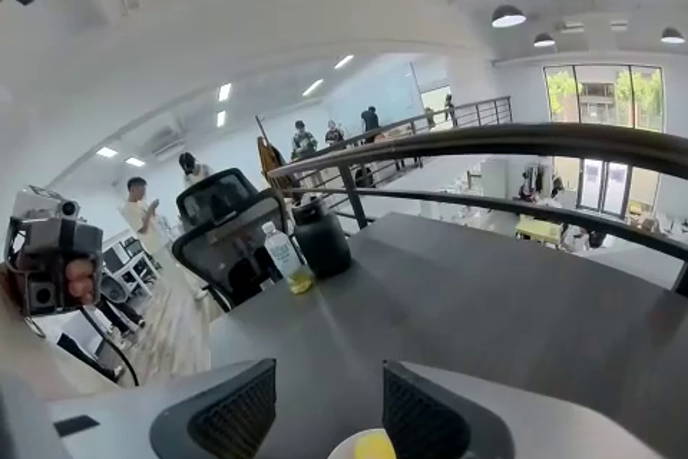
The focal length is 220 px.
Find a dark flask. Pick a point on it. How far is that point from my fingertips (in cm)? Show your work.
Where the fingertips would meet: pixel (310, 364), depth ≈ 10.7 cm
Dark flask: pixel (323, 241), depth ≈ 54.8 cm
Forward = object depth - fingertip depth = 54.8 - 10.7 = 44.1 cm
Right of the fingertips ≈ 0.5 cm
Down from the fingertips ≈ -10.6 cm
Total distance = √(forward² + right² + down²) = √(44.1² + 0.5² + (-10.6)²) = 45.4 cm
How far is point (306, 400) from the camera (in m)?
0.331
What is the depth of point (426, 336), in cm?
34.7
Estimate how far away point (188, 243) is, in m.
0.744
